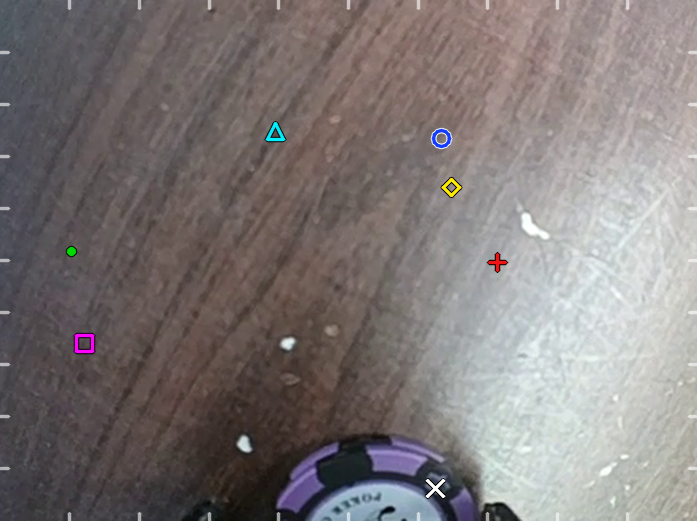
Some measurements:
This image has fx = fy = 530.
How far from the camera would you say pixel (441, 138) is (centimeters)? 9.1
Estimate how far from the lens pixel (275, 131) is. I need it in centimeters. 8.9
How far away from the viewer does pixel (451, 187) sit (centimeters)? 9.2
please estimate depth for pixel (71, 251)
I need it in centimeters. 8.9
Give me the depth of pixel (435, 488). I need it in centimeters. 8.9
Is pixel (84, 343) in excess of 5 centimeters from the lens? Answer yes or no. Yes
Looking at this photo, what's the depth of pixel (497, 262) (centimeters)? 9.4
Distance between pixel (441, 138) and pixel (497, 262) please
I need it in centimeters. 2.4
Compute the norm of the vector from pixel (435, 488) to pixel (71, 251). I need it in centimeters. 7.9
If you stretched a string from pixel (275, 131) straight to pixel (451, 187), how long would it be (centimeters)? 3.2
